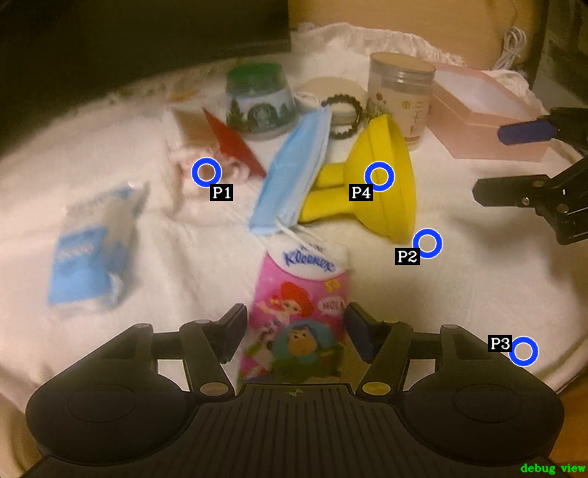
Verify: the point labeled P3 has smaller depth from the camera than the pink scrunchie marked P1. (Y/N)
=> Y
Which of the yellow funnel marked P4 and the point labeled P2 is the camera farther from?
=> the point labeled P2
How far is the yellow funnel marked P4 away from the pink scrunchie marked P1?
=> around 152 mm
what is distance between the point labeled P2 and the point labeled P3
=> around 121 mm
